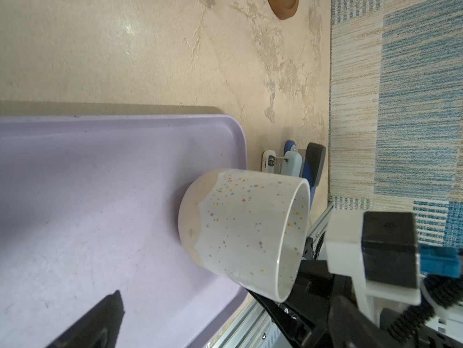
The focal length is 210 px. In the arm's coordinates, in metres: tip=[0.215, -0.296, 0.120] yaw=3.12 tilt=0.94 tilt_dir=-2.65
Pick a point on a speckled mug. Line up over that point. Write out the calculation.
Speckled mug: at (239, 233)
Where the gripper would land: (115, 254)
Error right in the picture: about 0.054 m
Error up in the picture: about 0.016 m
Picture right, in the arm's axes = (cos(yaw), sin(yaw)) = (cos(3.12), sin(3.12)) = (-1.000, 0.022)
Picture up, in the arm's axes = (-sin(yaw), cos(yaw)) = (-0.022, -1.000)
Move = error right * picture right + error up * picture up = 0.054 * (-1.000, 0.022) + 0.016 * (-0.022, -1.000) = (-0.054, -0.015) m
Goal = tip + move = (0.215, -0.296) + (-0.054, -0.015) = (0.161, -0.311) m
Distance to move = sqrt((-0.054)^2 + (-0.015)^2) = 0.056 m
Lined up before moving (within 0.02 m)? 0.056 >= 0.02, so no
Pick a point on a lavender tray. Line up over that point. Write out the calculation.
Lavender tray: at (63, 199)
Where the gripper would land: (115, 254)
Error right in the picture: about -0.031 m
Error up in the picture: about 0.041 m
Picture right, in the arm's axes = (cos(yaw), sin(yaw)) = (cos(3.12), sin(3.12)) = (-1.000, 0.022)
Picture up, in the arm's axes = (-sin(yaw), cos(yaw)) = (-0.022, -1.000)
Move = error right * picture right + error up * picture up = -0.031 * (-1.000, 0.022) + 0.041 * (-0.022, -1.000) = (0.030, -0.042) m
Goal = tip + move = (0.215, -0.296) + (0.030, -0.042) = (0.245, -0.338) m
Distance to move = sqrt(0.030^2 + (-0.042)^2) = 0.052 m
Lined up before moving (within 0.02 m)? 0.052 >= 0.02, so no
